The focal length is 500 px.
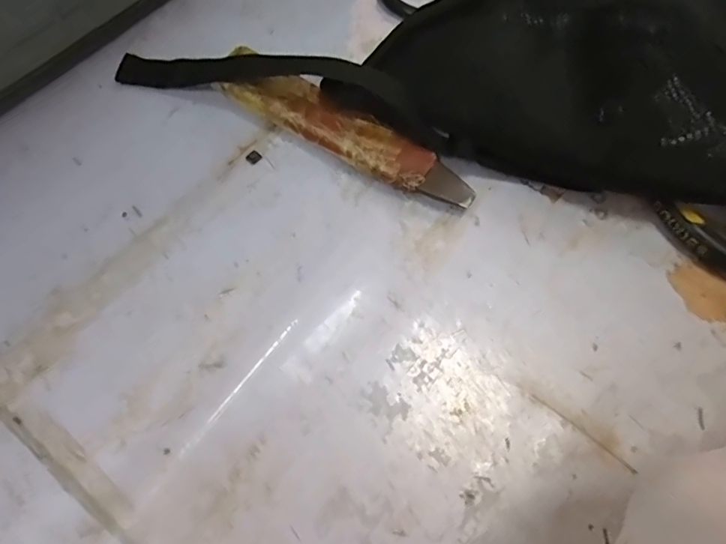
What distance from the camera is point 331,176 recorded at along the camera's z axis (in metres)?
0.33

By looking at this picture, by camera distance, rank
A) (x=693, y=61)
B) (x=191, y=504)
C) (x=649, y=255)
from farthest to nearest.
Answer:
(x=649, y=255), (x=693, y=61), (x=191, y=504)

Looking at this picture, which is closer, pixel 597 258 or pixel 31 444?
pixel 31 444

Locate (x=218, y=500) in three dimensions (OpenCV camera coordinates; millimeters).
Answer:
(-72, 113, 250)

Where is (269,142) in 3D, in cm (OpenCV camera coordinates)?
(-6.1, -8.5, 33.1)

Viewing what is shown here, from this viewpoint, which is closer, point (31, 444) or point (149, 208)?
point (31, 444)

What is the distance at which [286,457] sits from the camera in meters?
0.26

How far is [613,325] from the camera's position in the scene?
29.6 cm

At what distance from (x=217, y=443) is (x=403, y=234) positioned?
0.523ft

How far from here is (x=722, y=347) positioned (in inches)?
11.55

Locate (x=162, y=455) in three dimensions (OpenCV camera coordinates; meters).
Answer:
(-0.102, 0.093, 0.256)

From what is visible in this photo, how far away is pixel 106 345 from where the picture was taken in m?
0.28

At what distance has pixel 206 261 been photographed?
29.9 centimetres

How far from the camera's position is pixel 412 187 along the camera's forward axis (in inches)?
12.19

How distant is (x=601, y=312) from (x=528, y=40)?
0.17 metres

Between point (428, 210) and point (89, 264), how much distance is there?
0.674ft

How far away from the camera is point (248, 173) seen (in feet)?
1.06

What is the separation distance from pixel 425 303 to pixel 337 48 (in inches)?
7.93

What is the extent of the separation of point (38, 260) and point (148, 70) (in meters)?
0.15

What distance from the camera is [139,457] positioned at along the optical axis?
0.838 feet

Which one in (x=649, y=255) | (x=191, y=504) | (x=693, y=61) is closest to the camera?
(x=191, y=504)

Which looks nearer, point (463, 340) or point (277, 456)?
point (277, 456)

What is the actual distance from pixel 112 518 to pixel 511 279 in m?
0.25
